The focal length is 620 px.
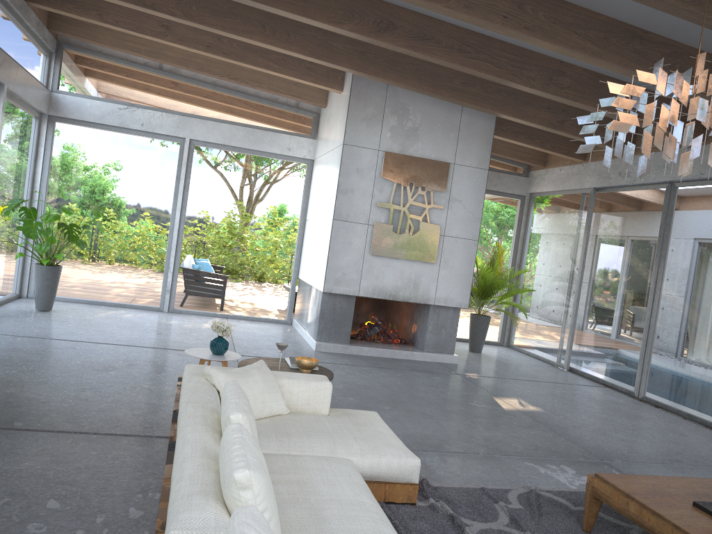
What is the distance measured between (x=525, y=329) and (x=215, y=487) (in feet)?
29.3

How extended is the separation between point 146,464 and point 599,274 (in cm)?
714

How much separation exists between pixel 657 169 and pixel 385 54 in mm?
3713

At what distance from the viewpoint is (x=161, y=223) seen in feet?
31.0

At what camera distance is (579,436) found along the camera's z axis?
18.3ft

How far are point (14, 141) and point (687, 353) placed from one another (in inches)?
342

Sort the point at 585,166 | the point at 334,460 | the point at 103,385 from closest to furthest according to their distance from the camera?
the point at 334,460
the point at 103,385
the point at 585,166

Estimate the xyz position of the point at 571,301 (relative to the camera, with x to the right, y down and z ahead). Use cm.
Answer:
(324, 52, 929)

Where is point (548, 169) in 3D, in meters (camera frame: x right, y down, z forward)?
(3.19, -1.62, 10.24)

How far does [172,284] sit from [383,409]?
16.8ft

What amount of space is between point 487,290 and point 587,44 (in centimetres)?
489

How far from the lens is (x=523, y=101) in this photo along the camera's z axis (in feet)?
25.4

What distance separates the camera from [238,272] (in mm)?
9778

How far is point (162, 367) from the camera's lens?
5977 millimetres

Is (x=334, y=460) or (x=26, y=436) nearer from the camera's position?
(x=334, y=460)

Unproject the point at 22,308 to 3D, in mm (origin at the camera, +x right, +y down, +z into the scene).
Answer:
(-4384, 544, 8109)

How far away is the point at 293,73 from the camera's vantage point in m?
8.11

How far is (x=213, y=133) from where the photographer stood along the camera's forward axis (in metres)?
9.47

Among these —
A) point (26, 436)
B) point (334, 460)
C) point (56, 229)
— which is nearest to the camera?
point (334, 460)

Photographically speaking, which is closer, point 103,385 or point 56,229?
point 103,385

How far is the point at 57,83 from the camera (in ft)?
29.3

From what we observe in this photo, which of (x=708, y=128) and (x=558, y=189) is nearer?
(x=708, y=128)

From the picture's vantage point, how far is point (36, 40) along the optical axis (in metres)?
8.09
